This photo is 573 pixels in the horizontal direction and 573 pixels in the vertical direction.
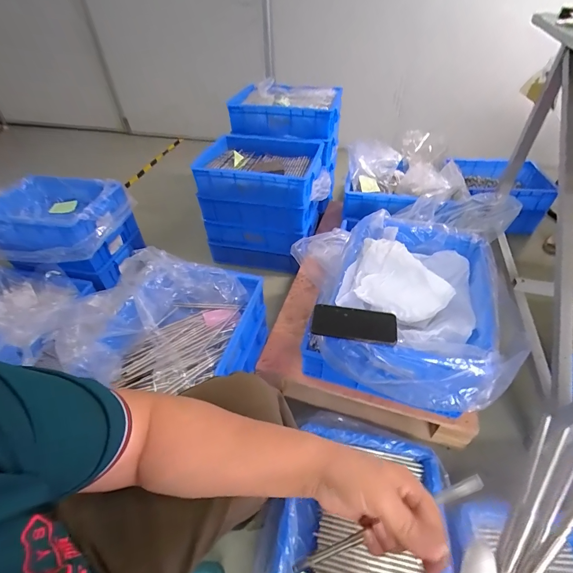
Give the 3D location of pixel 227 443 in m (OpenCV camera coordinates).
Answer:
(-0.061, 0.161, 0.334)

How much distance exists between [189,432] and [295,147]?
1.090 metres

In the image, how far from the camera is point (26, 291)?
3.994 ft

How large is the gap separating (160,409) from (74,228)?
99.5cm

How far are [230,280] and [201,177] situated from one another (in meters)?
0.487

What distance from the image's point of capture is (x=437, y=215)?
1.032m

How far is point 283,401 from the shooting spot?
0.495 metres

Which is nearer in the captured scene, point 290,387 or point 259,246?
point 290,387

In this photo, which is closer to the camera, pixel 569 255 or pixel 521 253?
pixel 569 255

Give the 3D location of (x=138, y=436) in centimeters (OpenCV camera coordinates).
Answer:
(-15.2, 15.3, 33.3)

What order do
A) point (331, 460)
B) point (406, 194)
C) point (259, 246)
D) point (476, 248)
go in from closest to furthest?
point (331, 460) < point (476, 248) < point (406, 194) < point (259, 246)

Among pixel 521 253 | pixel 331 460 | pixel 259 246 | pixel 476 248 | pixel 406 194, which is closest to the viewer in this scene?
pixel 331 460

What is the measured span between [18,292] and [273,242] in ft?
3.193

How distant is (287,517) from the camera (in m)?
0.651

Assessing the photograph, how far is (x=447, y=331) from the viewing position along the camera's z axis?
2.127 ft

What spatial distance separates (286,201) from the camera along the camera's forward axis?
107.2 centimetres

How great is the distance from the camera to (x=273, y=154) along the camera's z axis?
1208 millimetres

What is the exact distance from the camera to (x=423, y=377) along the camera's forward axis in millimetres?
613

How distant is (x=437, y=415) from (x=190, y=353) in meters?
0.600

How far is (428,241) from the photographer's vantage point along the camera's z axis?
848 mm

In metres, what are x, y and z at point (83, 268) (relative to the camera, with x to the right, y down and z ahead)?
(-0.762, -0.067, 1.224)

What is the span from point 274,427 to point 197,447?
81 mm
